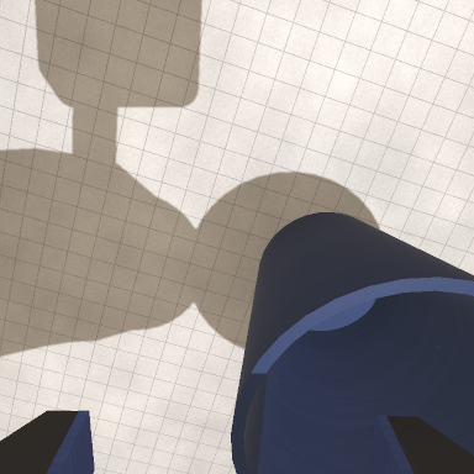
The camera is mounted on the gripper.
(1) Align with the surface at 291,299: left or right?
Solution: Right
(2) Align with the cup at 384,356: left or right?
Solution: Right
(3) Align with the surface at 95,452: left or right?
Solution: Left
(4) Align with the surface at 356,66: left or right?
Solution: Right
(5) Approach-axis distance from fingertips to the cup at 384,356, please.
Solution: About 64 mm
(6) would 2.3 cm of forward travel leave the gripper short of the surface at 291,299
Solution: Nope
